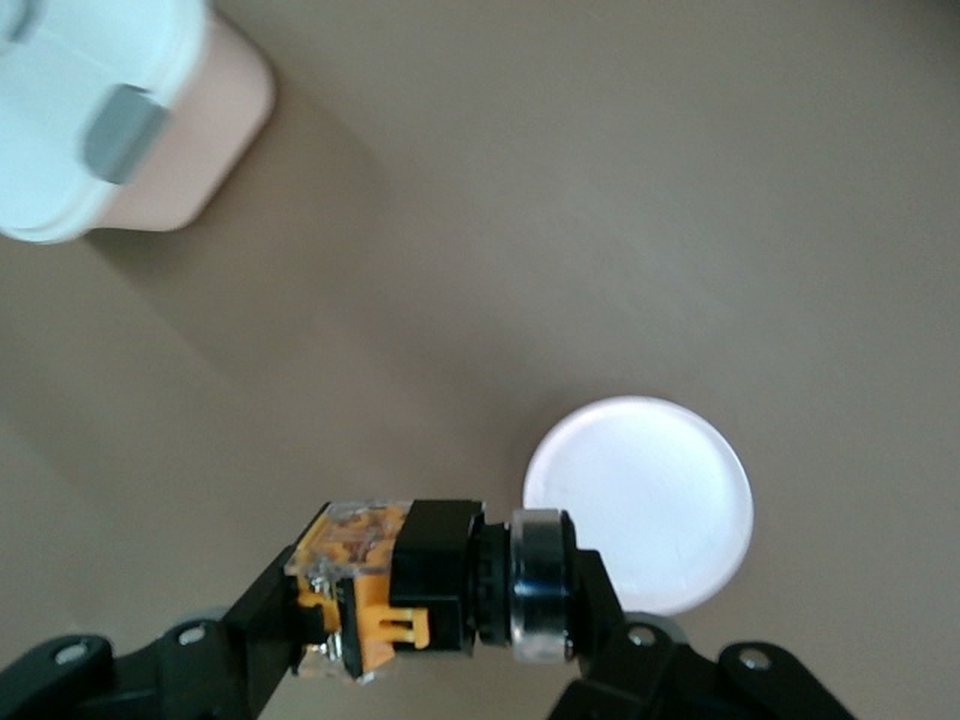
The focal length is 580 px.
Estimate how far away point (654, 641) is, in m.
0.109
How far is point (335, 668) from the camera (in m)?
0.130
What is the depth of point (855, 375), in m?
0.462
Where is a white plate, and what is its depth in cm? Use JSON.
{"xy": [651, 486], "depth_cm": 49.5}
